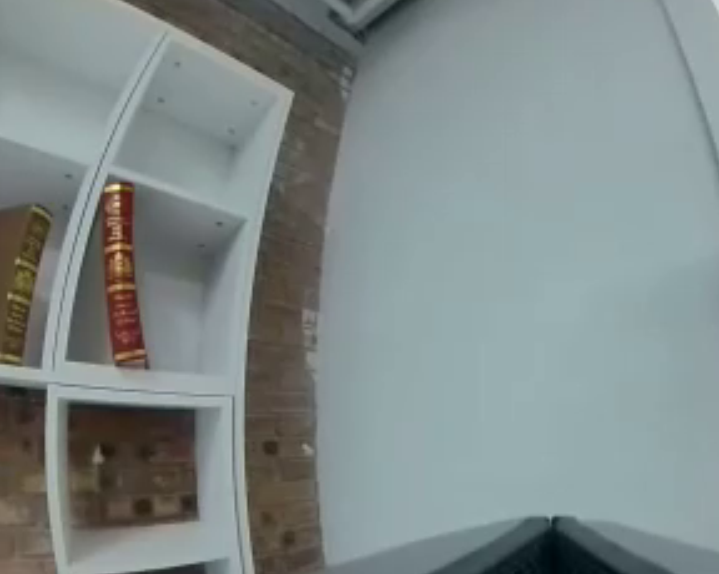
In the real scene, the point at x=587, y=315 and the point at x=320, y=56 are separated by 1.34 m, point to point.
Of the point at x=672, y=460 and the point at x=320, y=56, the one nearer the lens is the point at x=672, y=460.
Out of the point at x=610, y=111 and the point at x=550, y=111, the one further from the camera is the point at x=550, y=111.
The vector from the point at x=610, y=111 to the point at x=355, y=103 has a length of 0.97 m.
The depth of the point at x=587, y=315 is 0.51 m.
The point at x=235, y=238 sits 0.80 m from the camera.
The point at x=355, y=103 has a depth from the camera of 1.36 m.
